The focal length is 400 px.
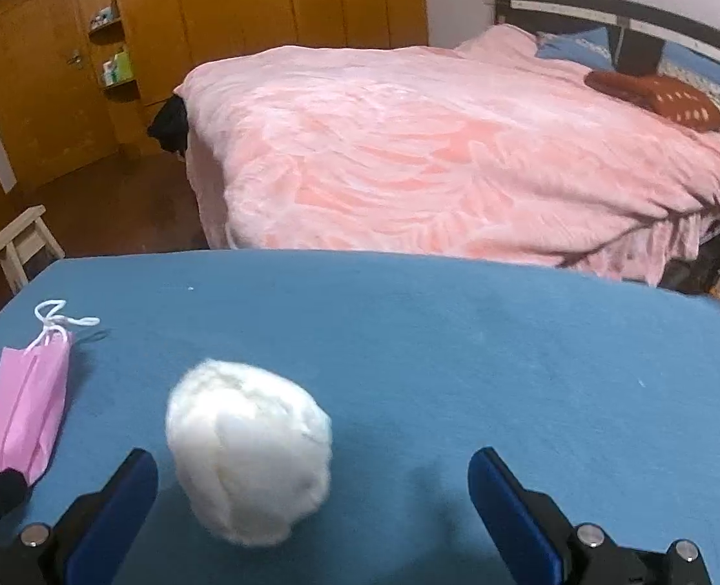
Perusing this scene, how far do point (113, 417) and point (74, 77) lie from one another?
344.5 centimetres

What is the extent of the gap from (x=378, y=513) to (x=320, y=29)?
3181 millimetres

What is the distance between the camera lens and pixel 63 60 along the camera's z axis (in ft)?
6.78

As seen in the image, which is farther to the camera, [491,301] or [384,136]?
[384,136]

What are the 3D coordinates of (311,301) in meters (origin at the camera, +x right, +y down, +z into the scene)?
(-0.028, 0.005, 0.231)

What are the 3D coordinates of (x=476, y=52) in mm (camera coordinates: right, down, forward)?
(667, -1335, 1827)

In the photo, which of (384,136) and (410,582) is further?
(384,136)

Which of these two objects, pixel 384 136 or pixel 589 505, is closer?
pixel 589 505

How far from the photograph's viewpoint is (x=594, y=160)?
48.5cm

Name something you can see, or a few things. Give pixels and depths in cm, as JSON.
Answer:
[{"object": "mask", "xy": [28, 401], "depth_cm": 13.5}, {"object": "white crumpled paper ball", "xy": [250, 449], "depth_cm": 10.6}, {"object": "pink bed", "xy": [441, 142], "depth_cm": 43.2}, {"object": "small white stool", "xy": [20, 242], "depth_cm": 118.7}]

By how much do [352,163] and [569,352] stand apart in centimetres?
28.6

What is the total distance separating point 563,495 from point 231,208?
0.37 metres

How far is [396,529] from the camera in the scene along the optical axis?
0.13m

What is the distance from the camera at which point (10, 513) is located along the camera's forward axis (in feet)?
0.37

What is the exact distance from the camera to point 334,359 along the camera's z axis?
195 millimetres

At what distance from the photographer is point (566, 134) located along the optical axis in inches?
19.66

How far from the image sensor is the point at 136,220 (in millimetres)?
1601

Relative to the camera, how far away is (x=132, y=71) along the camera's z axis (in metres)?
2.10
